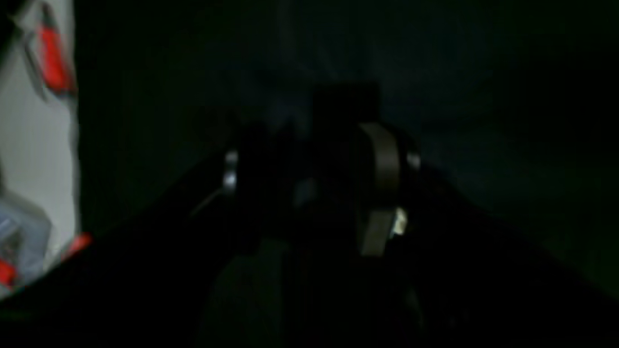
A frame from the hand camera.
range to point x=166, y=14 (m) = 0.28
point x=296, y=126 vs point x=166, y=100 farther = point x=166, y=100
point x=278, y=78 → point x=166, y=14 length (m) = 0.15
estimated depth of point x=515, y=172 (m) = 0.15
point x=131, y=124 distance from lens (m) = 0.28
